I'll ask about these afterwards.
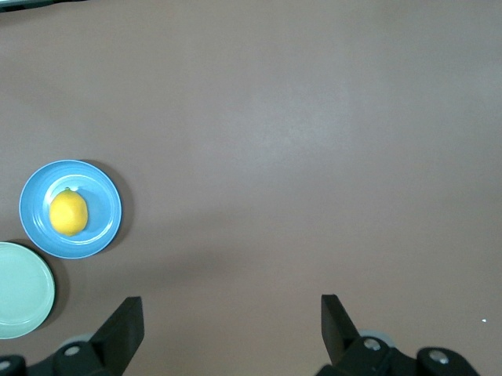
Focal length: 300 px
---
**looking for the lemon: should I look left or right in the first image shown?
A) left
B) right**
A)

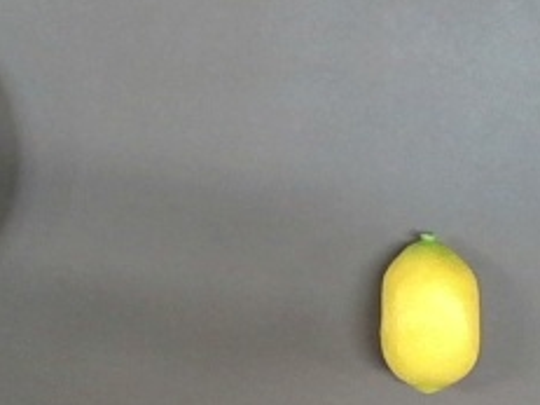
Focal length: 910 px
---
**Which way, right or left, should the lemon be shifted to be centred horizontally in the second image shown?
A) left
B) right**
A)

